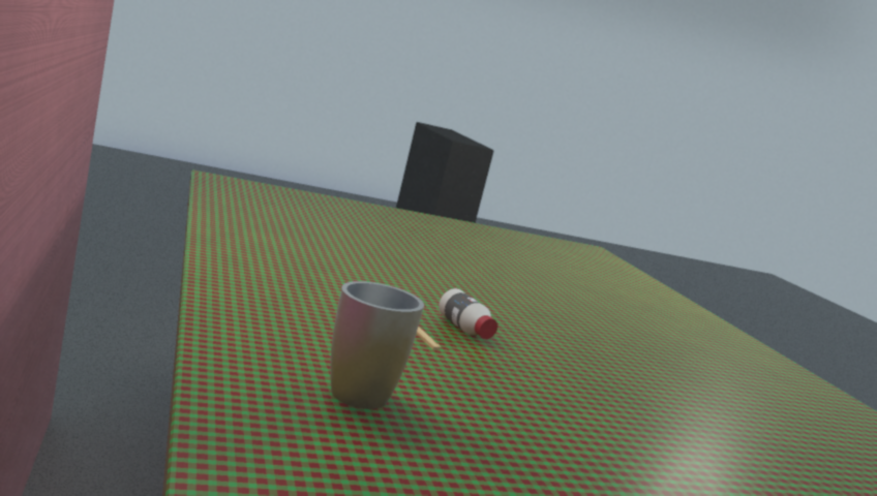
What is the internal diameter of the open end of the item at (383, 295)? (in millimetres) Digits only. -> 74
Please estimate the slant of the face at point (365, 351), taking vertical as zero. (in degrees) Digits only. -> 4
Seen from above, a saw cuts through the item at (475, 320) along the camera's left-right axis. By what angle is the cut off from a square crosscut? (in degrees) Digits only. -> 34
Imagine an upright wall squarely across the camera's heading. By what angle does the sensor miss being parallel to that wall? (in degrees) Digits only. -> 12
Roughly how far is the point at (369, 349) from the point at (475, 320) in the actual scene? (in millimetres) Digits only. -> 332
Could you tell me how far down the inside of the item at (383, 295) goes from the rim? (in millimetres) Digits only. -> 107
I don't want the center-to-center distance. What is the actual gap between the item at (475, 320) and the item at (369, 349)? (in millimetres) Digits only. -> 246
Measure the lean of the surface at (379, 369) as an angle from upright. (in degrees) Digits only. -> 7
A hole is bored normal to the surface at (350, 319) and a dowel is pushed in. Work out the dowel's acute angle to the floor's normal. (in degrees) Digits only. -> 89
